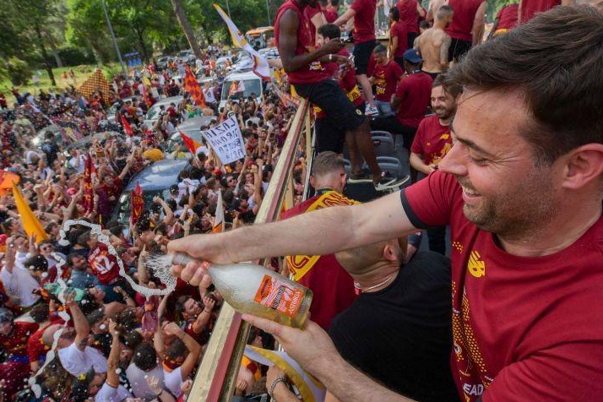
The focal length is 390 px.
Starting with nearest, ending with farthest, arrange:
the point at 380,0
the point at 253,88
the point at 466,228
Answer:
the point at 466,228 → the point at 253,88 → the point at 380,0

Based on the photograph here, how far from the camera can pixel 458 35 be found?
6.26 m

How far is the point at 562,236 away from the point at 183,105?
1650 centimetres

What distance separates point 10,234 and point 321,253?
28.8ft

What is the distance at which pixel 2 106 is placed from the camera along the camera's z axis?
78.3ft

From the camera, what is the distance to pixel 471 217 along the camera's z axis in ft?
3.99

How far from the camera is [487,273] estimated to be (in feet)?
4.24

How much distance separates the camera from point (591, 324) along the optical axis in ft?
3.01

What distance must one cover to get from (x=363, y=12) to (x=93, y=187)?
6611 millimetres

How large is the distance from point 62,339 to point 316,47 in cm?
441

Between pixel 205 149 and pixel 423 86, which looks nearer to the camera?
pixel 423 86

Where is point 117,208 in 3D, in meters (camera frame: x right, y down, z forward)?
(-4.03, 0.15, 8.93)

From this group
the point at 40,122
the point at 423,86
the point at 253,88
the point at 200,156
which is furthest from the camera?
the point at 40,122

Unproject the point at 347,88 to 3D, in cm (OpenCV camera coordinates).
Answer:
(77, -187, 646)

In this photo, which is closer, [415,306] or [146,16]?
[415,306]

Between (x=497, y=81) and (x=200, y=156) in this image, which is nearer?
(x=497, y=81)

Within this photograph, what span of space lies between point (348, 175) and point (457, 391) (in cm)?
357

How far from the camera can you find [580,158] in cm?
105

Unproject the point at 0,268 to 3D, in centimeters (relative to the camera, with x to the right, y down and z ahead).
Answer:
(-514, 114, 706)

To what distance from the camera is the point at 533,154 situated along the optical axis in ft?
3.46

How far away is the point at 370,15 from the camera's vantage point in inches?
280

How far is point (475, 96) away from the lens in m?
1.13

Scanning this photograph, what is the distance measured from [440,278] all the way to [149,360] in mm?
3247
